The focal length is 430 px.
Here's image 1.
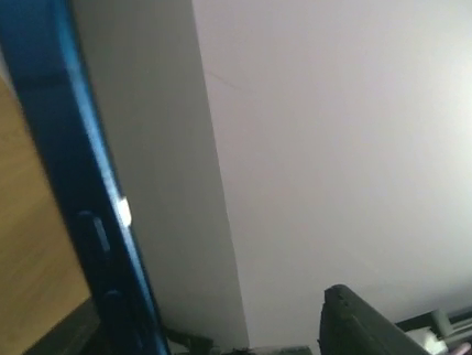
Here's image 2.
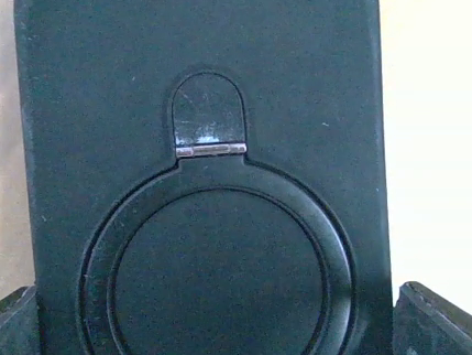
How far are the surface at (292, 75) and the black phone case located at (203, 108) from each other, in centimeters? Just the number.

2.0

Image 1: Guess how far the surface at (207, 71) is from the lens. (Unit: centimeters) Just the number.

71.3

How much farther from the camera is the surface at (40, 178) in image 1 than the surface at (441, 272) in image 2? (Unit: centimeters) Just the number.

55.1

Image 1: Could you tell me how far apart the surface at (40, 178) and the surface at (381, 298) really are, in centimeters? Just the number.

65.2

